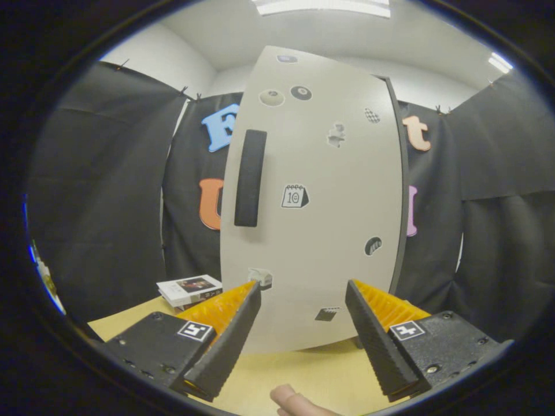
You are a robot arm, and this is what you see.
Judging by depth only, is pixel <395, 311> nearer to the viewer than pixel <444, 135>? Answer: yes
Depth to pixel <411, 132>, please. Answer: about 83.4 cm
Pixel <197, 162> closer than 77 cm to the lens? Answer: no
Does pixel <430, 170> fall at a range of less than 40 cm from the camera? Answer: no
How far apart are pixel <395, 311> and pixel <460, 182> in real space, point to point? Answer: about 124.0 cm
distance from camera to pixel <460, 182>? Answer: about 72.9 cm
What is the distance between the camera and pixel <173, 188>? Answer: about 102.6 cm
